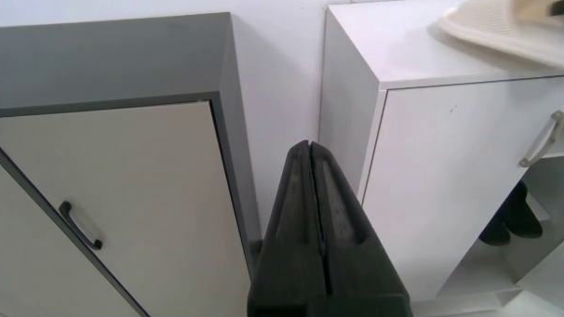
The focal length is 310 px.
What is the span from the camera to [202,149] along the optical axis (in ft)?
1.129

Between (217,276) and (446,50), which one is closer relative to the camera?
(446,50)

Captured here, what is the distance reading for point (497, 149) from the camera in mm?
382

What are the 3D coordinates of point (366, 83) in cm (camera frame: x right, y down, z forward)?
(9.4, -8.4, 34.1)

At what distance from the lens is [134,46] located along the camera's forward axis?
1.309ft

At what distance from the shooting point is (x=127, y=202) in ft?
1.277

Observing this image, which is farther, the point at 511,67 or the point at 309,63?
the point at 309,63

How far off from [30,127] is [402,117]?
388 mm

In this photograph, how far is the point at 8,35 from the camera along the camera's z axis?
1.450 ft

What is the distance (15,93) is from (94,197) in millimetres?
138

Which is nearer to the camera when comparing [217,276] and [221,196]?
[221,196]

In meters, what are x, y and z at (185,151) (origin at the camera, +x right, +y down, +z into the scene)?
(-0.109, -0.007, 0.345)

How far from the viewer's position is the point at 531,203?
25.36 inches

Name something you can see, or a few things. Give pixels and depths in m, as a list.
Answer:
- slim metal handle (544,140): 0.374 m

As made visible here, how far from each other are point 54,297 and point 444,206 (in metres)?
0.676

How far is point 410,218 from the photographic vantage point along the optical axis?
46.7cm

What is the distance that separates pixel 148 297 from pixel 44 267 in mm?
179

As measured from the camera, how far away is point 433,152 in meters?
0.375
